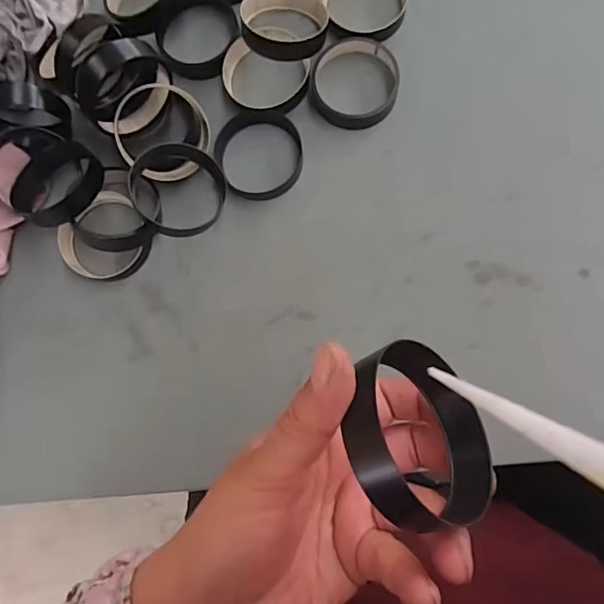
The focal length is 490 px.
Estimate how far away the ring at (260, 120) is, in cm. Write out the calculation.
Edge pixels: (257, 110), (257, 200)
Real size: about 7.2 cm
Size in the image = 200 - 110 = 90 px
Distance = focal length * real size / size in the image = 490 * 7.2 / 90 = 39.2 cm
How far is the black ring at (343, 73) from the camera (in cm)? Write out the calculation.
Edge pixels: (354, 37), (354, 130)
Real size: about 7.5 cm
Size in the image = 130 - 37 = 93 px
Distance = focal length * real size / size in the image = 490 * 7.5 / 93 = 39.5 cm
